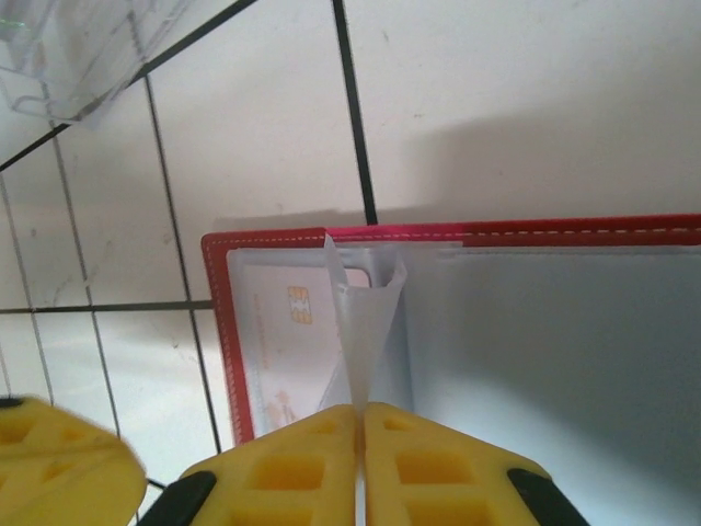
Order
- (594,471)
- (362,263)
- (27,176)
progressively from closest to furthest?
(594,471)
(362,263)
(27,176)

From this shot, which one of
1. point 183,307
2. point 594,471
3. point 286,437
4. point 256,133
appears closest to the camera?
point 286,437

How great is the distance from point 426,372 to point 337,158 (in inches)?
2.63

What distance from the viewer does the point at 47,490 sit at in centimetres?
8.7

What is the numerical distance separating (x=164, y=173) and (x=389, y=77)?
4.42 inches

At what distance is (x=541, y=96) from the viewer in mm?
94

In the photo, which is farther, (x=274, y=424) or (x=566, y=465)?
(x=274, y=424)

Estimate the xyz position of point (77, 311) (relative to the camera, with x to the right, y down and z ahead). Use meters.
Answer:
(-0.165, 0.027, 0.260)

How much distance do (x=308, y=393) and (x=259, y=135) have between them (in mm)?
89

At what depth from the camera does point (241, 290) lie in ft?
0.532

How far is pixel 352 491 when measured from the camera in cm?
6.0

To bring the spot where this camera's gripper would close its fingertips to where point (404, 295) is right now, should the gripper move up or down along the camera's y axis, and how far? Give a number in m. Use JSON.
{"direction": "up", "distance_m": 0.027}

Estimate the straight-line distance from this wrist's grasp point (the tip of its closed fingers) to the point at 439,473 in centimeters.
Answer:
2.5

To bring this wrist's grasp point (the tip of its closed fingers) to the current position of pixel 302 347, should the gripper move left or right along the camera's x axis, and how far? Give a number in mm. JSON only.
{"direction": "left", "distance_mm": 18}

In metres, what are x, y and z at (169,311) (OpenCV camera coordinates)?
(-0.083, 0.020, 0.198)

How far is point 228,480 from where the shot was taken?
0.203ft

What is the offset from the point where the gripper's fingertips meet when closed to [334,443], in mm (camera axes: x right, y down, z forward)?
(-5, -5, -21)

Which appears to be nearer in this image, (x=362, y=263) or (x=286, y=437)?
(x=286, y=437)

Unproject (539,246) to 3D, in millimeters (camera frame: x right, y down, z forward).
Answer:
(43, -5, 99)

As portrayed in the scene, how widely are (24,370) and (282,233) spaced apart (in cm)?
32.0

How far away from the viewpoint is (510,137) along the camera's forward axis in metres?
0.099

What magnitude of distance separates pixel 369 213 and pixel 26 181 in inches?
10.25

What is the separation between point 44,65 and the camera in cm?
23.0

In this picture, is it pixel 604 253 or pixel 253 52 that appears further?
pixel 253 52

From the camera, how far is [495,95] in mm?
99

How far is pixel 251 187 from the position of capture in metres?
0.152

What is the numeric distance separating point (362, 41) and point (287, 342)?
97 mm
